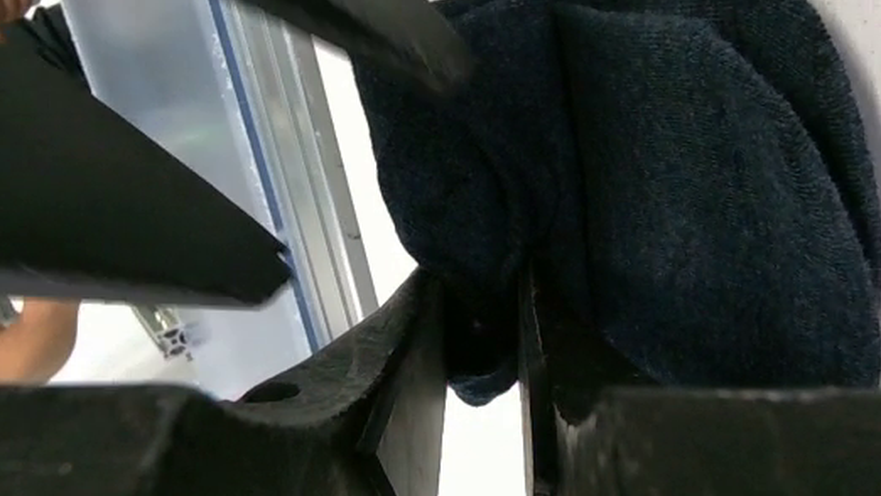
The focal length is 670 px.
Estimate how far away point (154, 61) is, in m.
0.406
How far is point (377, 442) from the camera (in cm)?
7.0
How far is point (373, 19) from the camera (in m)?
0.084
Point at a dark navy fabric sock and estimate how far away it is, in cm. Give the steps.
Pixel: (652, 137)
Endpoints: (395, 220), (870, 164)
Apparent span = sqrt((870 - 395)^2 + (220 - 164)^2) = 478 px
True span ≈ 8.1 cm
Distance from the camera = focal length * true span / apparent span = 670 * 8.1 / 478 = 11.4 cm
